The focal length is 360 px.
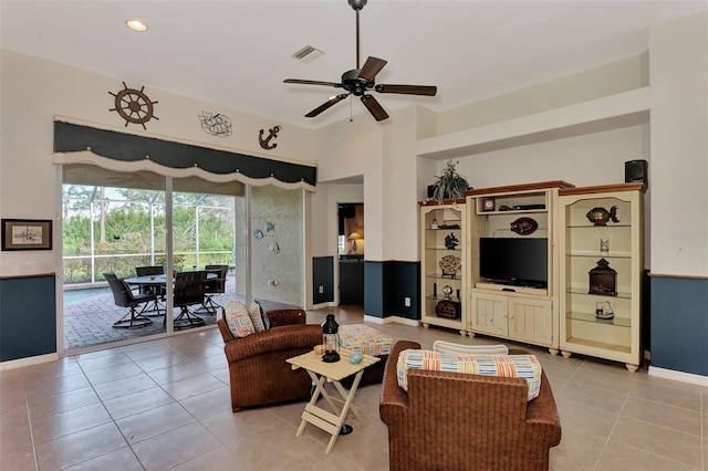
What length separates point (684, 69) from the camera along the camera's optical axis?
3.43 m

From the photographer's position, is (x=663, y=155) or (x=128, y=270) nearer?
(x=663, y=155)

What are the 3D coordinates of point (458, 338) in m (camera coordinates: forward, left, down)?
(4.95, -1.44, 1.43)

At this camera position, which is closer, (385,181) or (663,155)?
(663,155)

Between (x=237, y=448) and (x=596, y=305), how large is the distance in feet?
13.9

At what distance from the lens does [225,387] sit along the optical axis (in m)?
3.41

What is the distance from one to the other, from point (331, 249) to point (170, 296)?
3070 millimetres

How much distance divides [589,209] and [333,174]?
160 inches

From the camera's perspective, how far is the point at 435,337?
504 centimetres

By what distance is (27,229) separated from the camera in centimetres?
405

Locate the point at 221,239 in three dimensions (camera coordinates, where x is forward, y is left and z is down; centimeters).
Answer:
(594, 219, 6)

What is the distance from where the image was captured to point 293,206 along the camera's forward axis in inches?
275

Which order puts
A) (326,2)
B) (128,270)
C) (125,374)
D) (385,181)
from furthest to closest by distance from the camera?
(385,181), (128,270), (125,374), (326,2)

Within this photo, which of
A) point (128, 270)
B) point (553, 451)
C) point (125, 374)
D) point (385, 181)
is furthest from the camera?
point (385, 181)

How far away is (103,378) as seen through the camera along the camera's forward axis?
3.65 metres

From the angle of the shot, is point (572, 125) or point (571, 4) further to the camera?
point (572, 125)

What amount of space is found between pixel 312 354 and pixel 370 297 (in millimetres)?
3279

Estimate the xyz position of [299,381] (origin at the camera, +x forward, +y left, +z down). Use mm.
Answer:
(3076, 471, 1260)

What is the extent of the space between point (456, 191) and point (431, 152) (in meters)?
0.72

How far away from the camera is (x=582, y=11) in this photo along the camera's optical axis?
3295 mm

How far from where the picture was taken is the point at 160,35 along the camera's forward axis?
366cm

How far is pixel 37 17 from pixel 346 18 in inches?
114

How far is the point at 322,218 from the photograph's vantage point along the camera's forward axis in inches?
281
